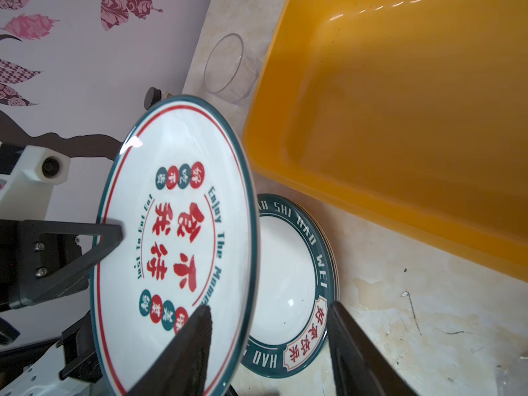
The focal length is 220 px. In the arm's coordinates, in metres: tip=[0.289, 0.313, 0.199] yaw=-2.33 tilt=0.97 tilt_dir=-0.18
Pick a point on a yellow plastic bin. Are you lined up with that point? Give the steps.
Yellow plastic bin: at (421, 114)
Where the gripper would land, going straight down: (375, 282)
Error right in the picture ≈ 0.068 m
Error up in the picture ≈ 0.153 m
Picture right, in the arm's axes = (cos(yaw), sin(yaw)) = (cos(-2.33), sin(-2.33)) = (-0.688, -0.725)
Picture up, in the arm's axes = (-sin(yaw), cos(yaw)) = (0.725, -0.688)
Move = error right × picture right + error up × picture up = 0.068 × (-0.688, -0.725) + 0.153 × (0.725, -0.688) = (0.064, -0.155) m
New position = tip + move = (0.289, 0.313) + (0.064, -0.155) = (0.353, 0.158) m
Distance to move = √(0.064² + (-0.155)²) = 0.168 m
Lined up (within 0.02 m)? 0.168 ≥ 0.02, so no
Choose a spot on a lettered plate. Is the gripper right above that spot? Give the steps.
Lettered plate: at (298, 290)
Where the gripper would land, going straight down: (375, 282)
Error right in the picture ≈ -0.087 m
Error up in the picture ≈ -0.013 m
Picture right, in the arm's axes = (cos(yaw), sin(yaw)) = (cos(-2.33), sin(-2.33)) = (-0.688, -0.725)
Picture up, in the arm's axes = (-sin(yaw), cos(yaw)) = (0.725, -0.688)
Move = error right × picture right + error up × picture up = -0.087 × (-0.688, -0.725) + (-0.013) × (0.725, -0.688) = (0.050, 0.072) m
New position = tip + move = (0.289, 0.313) + (0.050, 0.072) = (0.339, 0.385) m
Distance to move = √(0.050² + 0.072²) = 0.088 m
Lined up (within 0.02 m)? 0.088 ≥ 0.02, so no
